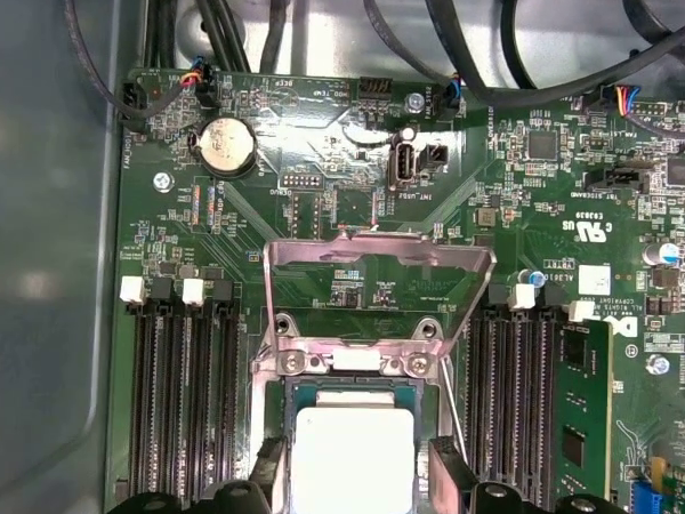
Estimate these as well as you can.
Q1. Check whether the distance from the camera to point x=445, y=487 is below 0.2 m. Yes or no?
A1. Yes.

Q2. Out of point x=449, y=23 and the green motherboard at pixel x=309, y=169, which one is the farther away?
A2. The green motherboard at pixel x=309, y=169.

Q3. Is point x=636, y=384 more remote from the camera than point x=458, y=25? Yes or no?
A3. Yes.

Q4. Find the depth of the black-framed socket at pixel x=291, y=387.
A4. 0.164 m.

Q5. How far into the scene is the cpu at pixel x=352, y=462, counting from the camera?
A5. 0.160 m.

